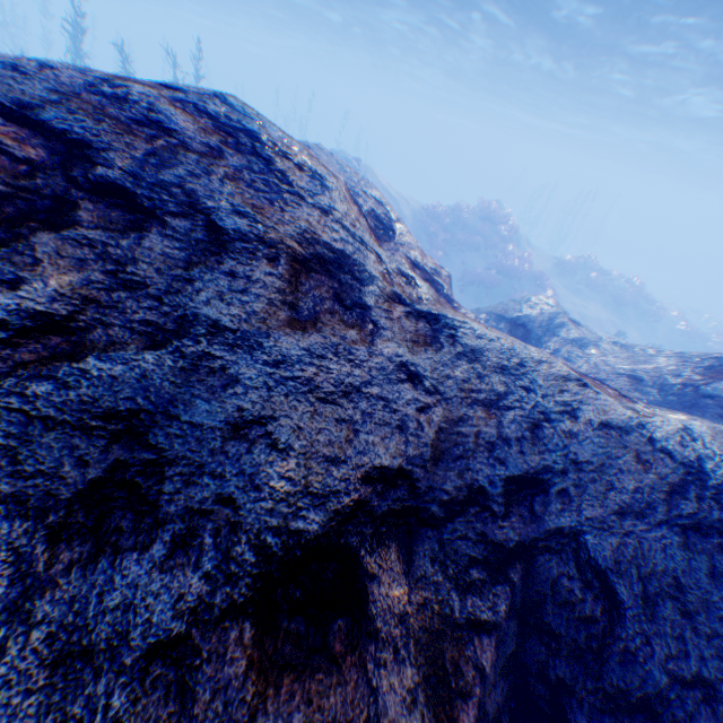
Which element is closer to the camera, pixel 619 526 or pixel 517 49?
pixel 619 526

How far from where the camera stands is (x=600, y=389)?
4051 millimetres

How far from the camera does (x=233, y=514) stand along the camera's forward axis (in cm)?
174

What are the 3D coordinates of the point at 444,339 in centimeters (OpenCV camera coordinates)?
(69, -18, 301)

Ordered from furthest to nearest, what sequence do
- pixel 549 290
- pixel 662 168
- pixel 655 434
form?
pixel 662 168 → pixel 549 290 → pixel 655 434

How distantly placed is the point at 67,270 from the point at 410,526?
2.42 m

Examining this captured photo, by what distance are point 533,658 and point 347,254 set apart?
3195 mm

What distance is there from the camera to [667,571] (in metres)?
2.47

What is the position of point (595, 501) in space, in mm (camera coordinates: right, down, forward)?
(1754, 1044, 2705)

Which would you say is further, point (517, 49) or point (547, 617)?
point (517, 49)

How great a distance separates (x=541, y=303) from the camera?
9.03 metres

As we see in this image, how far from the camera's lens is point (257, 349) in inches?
80.0

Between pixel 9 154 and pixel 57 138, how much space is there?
0.31 meters

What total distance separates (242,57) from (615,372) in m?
94.0

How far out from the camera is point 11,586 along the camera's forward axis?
52.8 inches

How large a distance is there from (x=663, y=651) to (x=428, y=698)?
161cm

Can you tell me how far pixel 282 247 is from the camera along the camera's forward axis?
94.2 inches

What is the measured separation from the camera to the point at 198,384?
6.06 ft

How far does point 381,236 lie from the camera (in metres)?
5.28

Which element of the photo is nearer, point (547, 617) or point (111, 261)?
point (111, 261)

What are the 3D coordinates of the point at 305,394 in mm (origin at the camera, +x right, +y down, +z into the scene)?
(-322, 192, 2084)

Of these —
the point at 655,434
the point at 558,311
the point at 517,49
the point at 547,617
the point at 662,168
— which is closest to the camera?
the point at 547,617

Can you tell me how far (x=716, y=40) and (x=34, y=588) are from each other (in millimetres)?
24630
